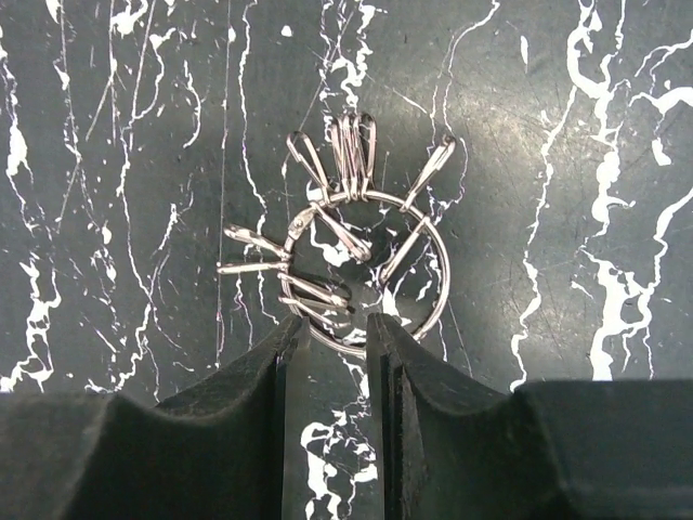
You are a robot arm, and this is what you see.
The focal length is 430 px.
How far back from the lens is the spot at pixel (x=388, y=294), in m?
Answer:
0.210 metres
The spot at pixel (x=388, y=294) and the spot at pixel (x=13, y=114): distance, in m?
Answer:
0.225 metres
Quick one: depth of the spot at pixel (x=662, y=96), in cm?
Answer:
16.6 centimetres
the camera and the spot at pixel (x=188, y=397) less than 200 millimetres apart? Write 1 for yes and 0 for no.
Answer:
1
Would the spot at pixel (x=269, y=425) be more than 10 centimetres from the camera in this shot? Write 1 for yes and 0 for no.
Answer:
0
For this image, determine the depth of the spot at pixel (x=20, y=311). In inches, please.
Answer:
10.4 inches
